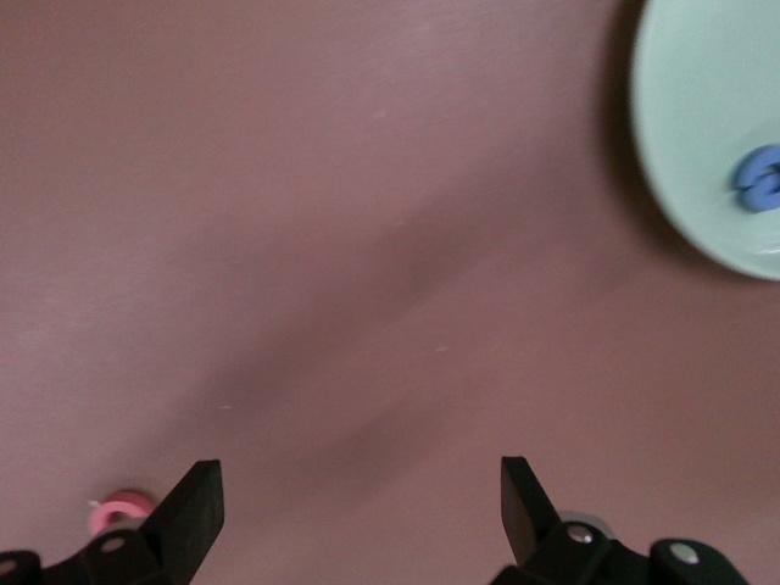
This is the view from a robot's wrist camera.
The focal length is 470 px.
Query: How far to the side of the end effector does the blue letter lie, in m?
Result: right: 0.196 metres
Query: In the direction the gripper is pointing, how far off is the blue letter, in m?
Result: approximately 0.082 metres
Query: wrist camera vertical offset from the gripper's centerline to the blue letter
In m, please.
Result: up: 0.109 metres
